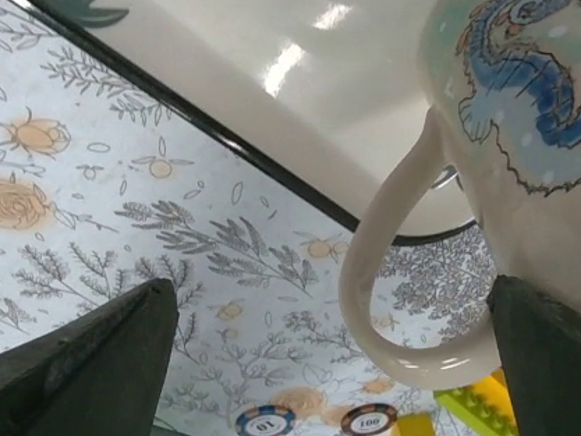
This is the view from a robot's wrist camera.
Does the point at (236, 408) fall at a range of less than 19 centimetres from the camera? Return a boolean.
false
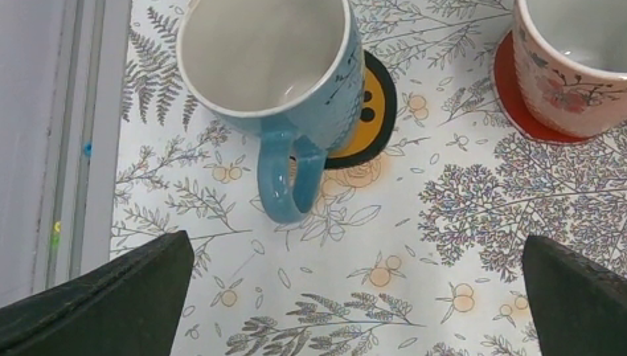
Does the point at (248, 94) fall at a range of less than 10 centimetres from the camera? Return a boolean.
false
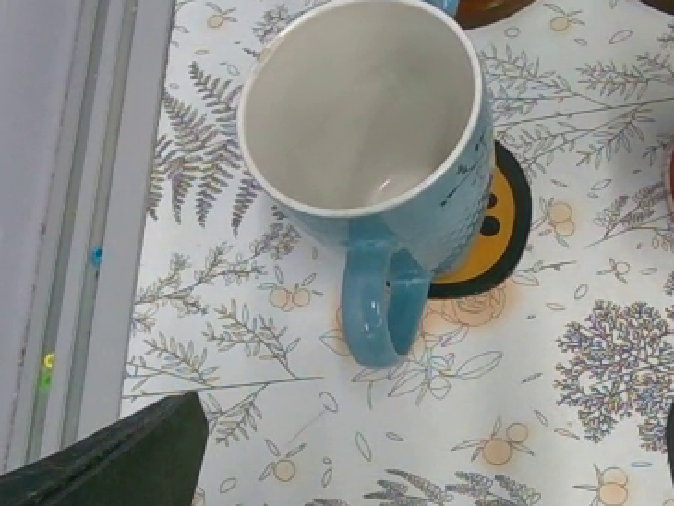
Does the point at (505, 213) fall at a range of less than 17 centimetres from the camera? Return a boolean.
false
